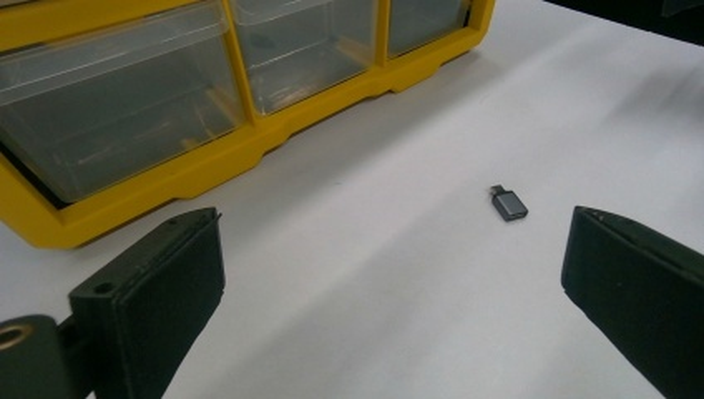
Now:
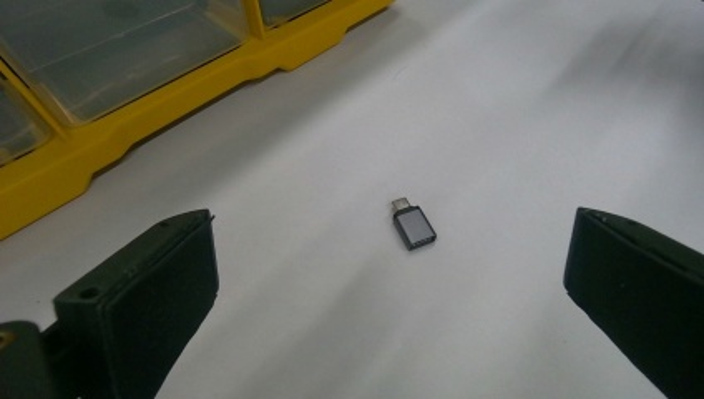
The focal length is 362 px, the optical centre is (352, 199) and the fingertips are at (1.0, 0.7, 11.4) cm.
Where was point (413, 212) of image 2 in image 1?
[508, 194]
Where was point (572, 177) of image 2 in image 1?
[632, 181]
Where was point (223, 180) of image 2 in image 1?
[355, 166]
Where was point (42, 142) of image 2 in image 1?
[238, 126]
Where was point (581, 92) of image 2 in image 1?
[635, 121]
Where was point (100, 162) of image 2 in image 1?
[271, 144]
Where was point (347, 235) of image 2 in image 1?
[457, 207]
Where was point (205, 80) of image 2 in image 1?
[342, 93]
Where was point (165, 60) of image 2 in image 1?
[308, 79]
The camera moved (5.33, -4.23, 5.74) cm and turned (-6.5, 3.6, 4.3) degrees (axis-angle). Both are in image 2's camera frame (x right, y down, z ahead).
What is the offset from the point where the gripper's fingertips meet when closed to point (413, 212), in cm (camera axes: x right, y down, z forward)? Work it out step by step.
In image 1: (508, 194)
Lens distortion: small
Without the rotation = (508, 194) rotated by (6.5, -3.6, -4.3) degrees = (481, 143)
Disparity in y = 143 - 212 = -69 px
Pixels from centre = 143 - 199 = -56 px
Depth = (focal length * move down - pixels from centre * move ahead) / disparity = (362 * (-4.23) - (-56) * 5.74) / (-69) = (-1531.26 - (-321.44)) / (-69) = -1209.82 / (-69) = 17.5 cm
Right of the camera = (x - centre x) * depth / focal length = (413 - 352) * 17.5 / 362 = 2.9 cm
Down from the camera = (y - centre y) * depth / focal length = (212 - 199) * 17.5 / 362 = 0.6 cm
Offset = (right, down, depth) - fingertips = (2.9, 0.6, 17.5) - (1.0, 0.7, 11.4) = (1.9, -0.1, 6.1) cm
Would the fingertips close on that exact spot? no
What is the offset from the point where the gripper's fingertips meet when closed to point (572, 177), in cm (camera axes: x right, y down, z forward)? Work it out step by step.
In image 1: (632, 181)
Lens distortion: small
Without the rotation = (632, 181) rotated by (6.5, -3.6, -4.3) degrees = (598, 122)
Disparity in y = 122 - 177 = -55 px
Pixels from centre = 122 - 199 = -77 px
Depth = (focal length * move down - pixels from centre * move ahead) / disparity = (362 * (-4.23) - (-77) * 5.74) / (-55) = (-1531.26 - (-441.98)) / (-55) = -1089.28 / (-55) = 19.8 cm
Right of the camera = (x - centre x) * depth / focal length = (572 - 352) * 19.8 / 362 = 12.0 cm
Down from the camera = (y - centre y) * depth / focal length = (177 - 199) * 19.8 / 362 = -1.2 cm
Offset = (right, down, depth) - fingertips = (12.0, -1.2, 19.8) - (1.0, 0.7, 11.4) = (11.0, -1.9, 8.4) cm
Would the fingertips close on that exact spot? no
